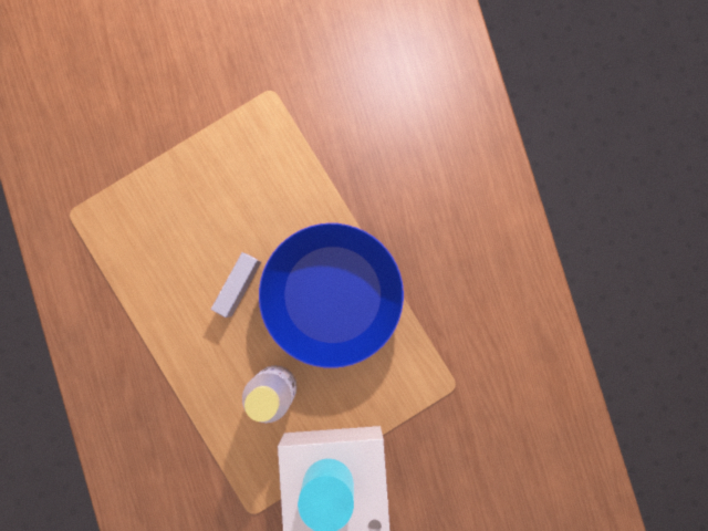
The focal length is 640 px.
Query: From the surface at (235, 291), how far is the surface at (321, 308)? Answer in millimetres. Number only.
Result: 95
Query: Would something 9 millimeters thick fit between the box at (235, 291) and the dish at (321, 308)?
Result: Yes.
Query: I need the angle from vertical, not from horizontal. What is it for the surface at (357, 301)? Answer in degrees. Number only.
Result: 90
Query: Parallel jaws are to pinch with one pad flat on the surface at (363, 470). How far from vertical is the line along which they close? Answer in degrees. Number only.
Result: 0
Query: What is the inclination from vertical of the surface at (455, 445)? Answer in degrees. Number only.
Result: 90
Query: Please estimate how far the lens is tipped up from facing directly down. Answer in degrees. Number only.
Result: 2
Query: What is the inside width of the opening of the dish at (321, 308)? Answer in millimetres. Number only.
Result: 141
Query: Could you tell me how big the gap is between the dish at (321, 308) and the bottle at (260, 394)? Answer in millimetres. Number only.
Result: 21
